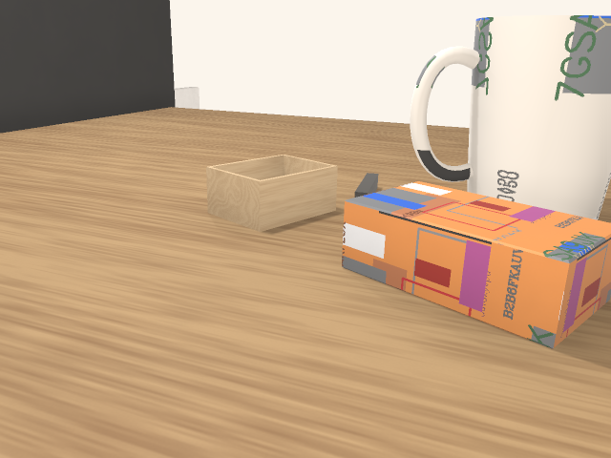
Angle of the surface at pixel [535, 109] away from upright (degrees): 4
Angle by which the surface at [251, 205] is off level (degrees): 90
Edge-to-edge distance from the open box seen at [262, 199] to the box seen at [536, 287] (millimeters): 67
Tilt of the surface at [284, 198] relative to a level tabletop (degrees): 90
